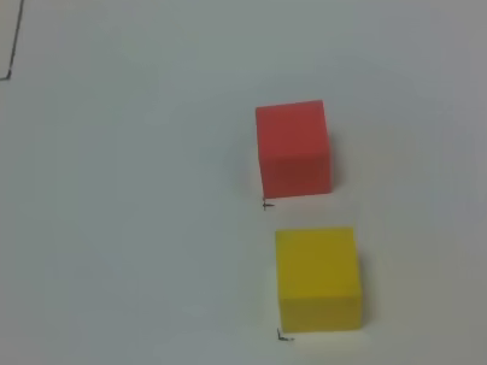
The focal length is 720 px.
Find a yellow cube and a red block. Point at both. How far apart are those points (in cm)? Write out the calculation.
Yellow cube: at (317, 270), depth ≈ 35.9 cm
Red block: at (293, 143), depth ≈ 41.0 cm
Gap across the image ≈ 6.6 cm
Depth gap = 41.0 − 35.9 = 5.1 cm
Distance = √(gap across the image² + depth gap²) = √(6.6² + 5.1²) = 8.3 cm
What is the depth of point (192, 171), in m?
0.46
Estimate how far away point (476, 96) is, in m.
0.45
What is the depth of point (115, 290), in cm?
41.2
